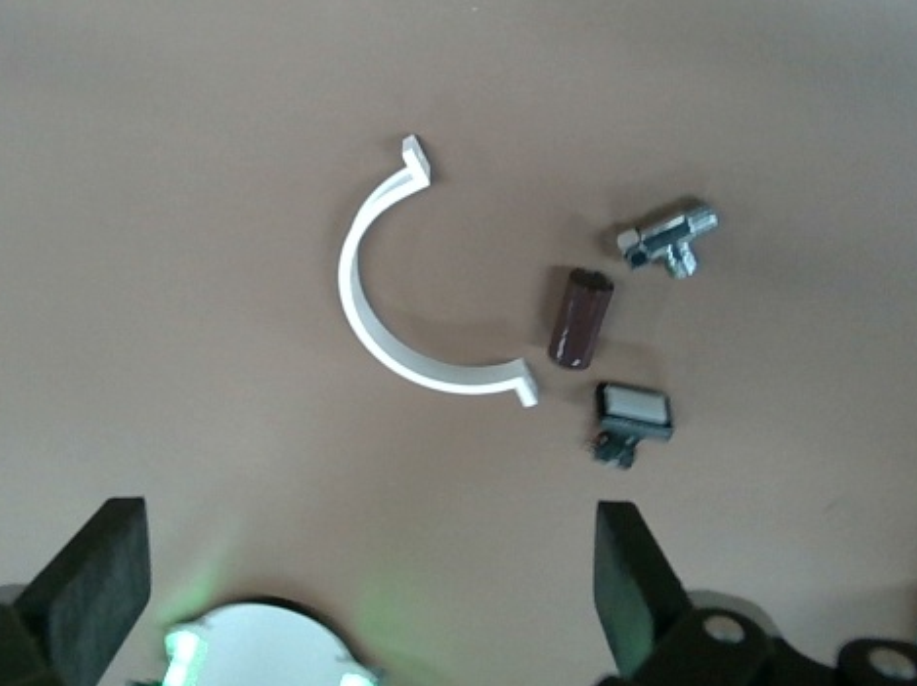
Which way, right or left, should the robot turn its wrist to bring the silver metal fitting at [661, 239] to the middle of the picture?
right
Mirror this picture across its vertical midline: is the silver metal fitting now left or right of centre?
left
